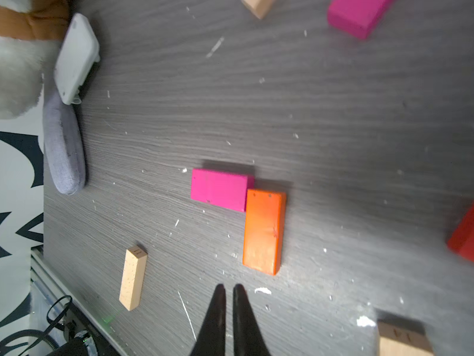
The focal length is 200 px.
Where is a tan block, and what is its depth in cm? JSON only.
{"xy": [135, 256], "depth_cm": 25.0}
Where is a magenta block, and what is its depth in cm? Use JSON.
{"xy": [218, 188], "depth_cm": 17.7}
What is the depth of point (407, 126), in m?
0.121
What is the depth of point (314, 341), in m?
0.154
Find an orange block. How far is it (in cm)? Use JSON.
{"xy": [266, 203], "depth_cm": 15.5}
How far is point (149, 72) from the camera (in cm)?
24.1
